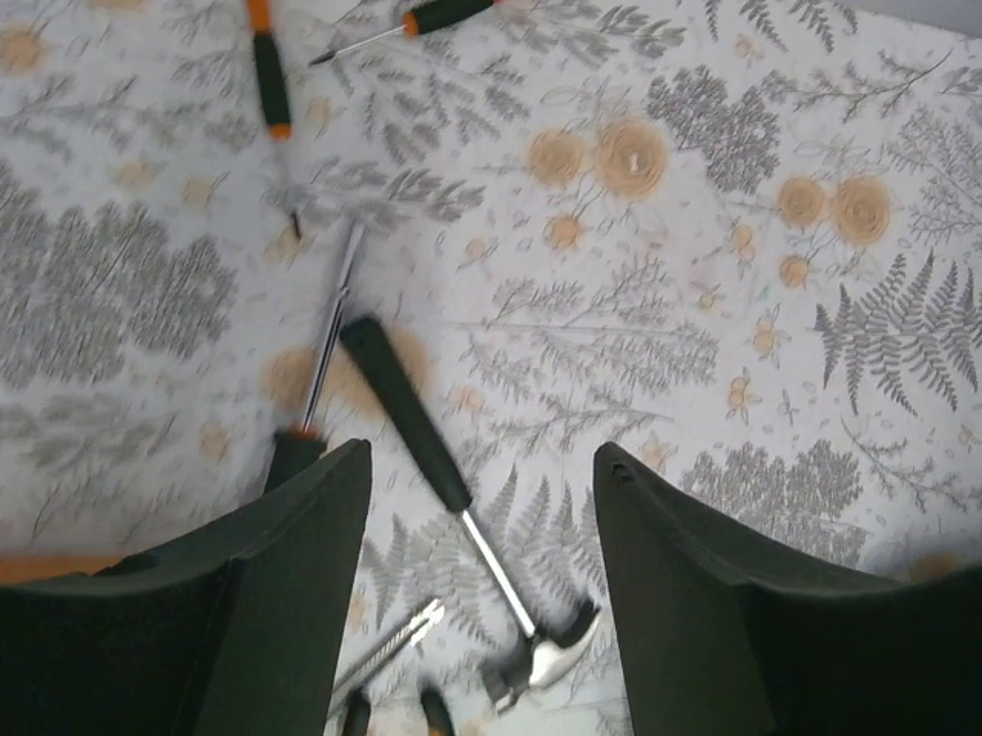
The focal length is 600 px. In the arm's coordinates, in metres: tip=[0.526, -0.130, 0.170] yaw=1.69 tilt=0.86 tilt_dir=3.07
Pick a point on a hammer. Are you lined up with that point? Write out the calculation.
Hammer: at (547, 655)
Where the gripper would land, going straight down: (424, 403)
Offset right in the picture ~ 0.064 m
Offset up in the picture ~ -0.134 m
Picture right, in the arm's axes = (cos(yaw), sin(yaw)) = (cos(1.69), sin(1.69)) = (-0.119, 0.993)
Picture up, in the arm's axes = (-sin(yaw), cos(yaw)) = (-0.993, -0.119)
Move = offset right * picture right + offset up * picture up = 0.064 * (-0.119, 0.993) + (-0.134) * (-0.993, -0.119) = (0.125, 0.079) m
Goal = tip + move = (0.526, -0.130) + (0.125, 0.079) = (0.651, -0.051) m
Length of the move = sqrt(0.125**2 + 0.079**2) = 0.148 m
Lined up (within 0.02 m)? 0.148 >= 0.02, so no
